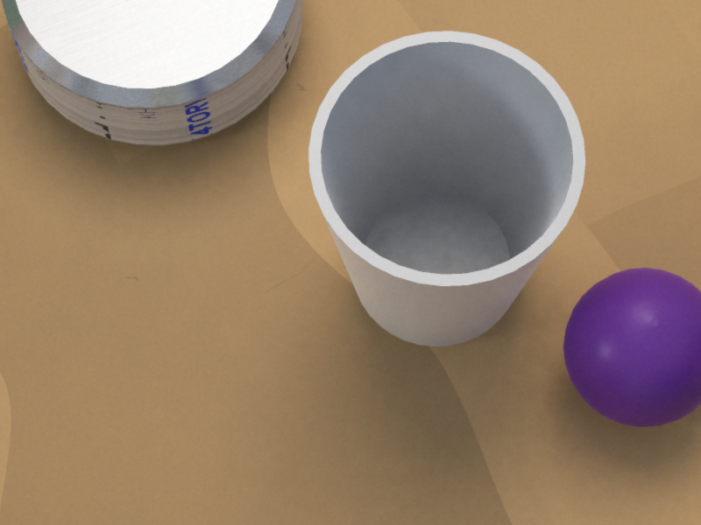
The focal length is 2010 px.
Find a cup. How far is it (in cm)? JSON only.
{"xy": [444, 179], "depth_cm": 56.6}
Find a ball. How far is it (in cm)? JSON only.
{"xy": [637, 347], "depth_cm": 51.9}
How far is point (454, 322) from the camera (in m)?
0.528
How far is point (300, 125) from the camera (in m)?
0.586
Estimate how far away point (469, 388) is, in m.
0.558
